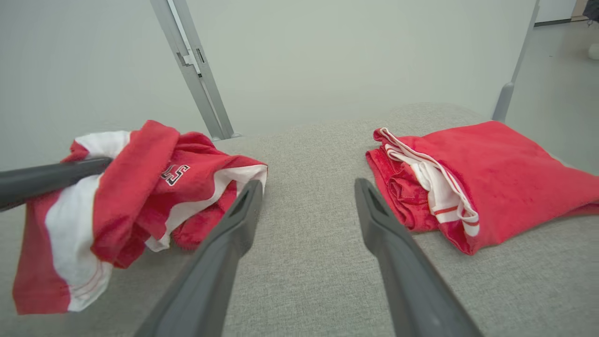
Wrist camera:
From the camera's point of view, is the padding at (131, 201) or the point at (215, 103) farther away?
That's the point at (215, 103).
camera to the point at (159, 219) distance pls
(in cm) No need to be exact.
It's 20 cm away.
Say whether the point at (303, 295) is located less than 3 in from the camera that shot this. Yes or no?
No
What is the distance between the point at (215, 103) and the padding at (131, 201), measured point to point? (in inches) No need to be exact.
I get 24 in.
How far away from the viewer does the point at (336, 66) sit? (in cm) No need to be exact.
The depth is 68 cm.
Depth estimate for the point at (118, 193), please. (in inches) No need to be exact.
Roughly 6 in.
